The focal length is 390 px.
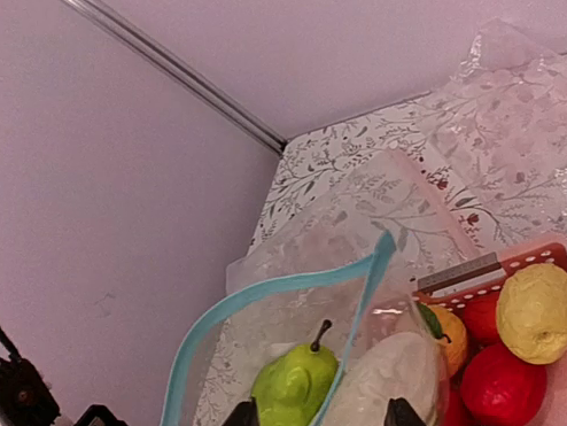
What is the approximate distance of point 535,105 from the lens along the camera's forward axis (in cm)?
41.4

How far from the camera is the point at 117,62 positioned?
26.15 inches

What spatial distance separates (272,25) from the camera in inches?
22.88

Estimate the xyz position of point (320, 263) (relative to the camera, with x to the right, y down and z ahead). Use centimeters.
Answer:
(5.5, 7.5, 57.4)

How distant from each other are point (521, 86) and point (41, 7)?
0.807 m

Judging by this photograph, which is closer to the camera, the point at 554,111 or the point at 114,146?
the point at 554,111

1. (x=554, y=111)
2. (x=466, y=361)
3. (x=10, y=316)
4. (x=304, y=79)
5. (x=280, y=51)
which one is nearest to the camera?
(x=466, y=361)

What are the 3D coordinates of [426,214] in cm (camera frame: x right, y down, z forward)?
(18.0, 0.1, 47.3)

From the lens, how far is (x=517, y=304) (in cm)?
23.2

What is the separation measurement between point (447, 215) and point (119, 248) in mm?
525

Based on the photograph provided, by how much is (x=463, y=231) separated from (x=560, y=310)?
0.669 ft

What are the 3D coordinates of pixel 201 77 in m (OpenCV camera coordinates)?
(-0.169, -0.273, 0.751)

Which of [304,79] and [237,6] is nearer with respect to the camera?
[237,6]

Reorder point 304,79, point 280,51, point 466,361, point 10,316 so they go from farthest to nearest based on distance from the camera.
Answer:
1. point 304,79
2. point 280,51
3. point 10,316
4. point 466,361

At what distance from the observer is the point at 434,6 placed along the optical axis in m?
0.450

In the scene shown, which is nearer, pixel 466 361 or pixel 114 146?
pixel 466 361

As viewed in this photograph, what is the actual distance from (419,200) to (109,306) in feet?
1.717

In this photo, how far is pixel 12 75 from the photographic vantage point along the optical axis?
20.85 inches

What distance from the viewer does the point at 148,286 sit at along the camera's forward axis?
2.188ft

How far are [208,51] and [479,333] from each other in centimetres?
63.3

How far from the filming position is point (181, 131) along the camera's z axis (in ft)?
2.445

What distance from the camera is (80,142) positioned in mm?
611

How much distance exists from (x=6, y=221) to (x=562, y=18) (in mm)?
856
